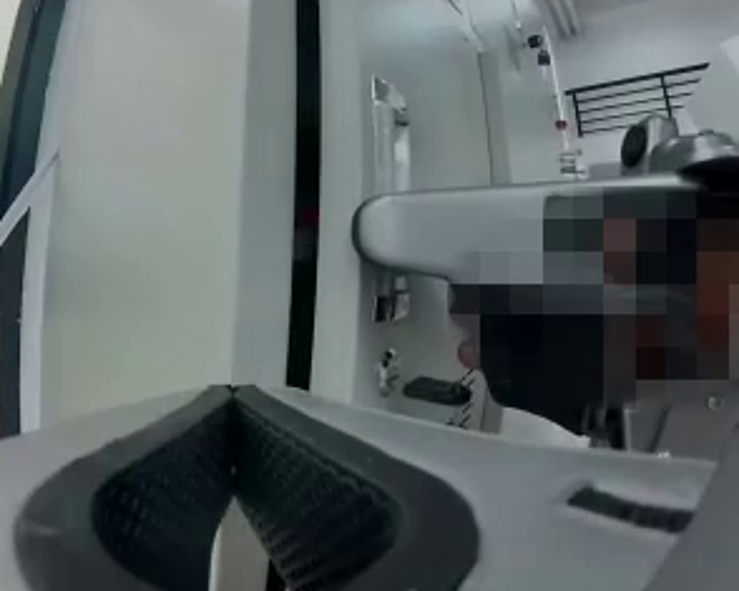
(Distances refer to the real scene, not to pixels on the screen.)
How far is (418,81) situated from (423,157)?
0.165 feet

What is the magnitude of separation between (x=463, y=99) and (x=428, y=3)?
0.281ft

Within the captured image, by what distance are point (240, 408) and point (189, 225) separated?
91 millimetres

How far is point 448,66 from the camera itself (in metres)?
0.286

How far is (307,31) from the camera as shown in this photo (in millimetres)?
159

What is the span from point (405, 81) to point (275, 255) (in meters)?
0.146

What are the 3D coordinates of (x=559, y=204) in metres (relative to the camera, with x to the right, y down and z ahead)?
(0.049, -0.020, 0.097)

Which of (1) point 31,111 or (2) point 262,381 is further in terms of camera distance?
(1) point 31,111

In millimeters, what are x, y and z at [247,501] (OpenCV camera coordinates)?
(-32, 63, 107)

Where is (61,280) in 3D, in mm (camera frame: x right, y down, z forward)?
(-294, -1, 292)

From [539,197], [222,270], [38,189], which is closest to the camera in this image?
[539,197]

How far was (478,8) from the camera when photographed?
0.411 m

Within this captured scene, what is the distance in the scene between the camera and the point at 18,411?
1.705 feet

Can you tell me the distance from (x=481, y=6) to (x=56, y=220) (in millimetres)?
592

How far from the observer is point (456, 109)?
29.1 cm

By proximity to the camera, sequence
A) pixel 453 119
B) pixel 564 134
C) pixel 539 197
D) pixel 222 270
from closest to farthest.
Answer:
pixel 539 197 → pixel 222 270 → pixel 453 119 → pixel 564 134

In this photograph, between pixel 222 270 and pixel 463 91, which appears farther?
pixel 463 91

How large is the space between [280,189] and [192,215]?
0.139 ft

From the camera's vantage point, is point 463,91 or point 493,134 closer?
point 463,91

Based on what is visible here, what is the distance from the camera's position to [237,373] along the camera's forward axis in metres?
0.143

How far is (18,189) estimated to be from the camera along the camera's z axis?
47.5cm

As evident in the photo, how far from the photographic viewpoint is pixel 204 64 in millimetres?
144

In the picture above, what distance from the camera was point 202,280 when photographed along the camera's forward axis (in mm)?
149
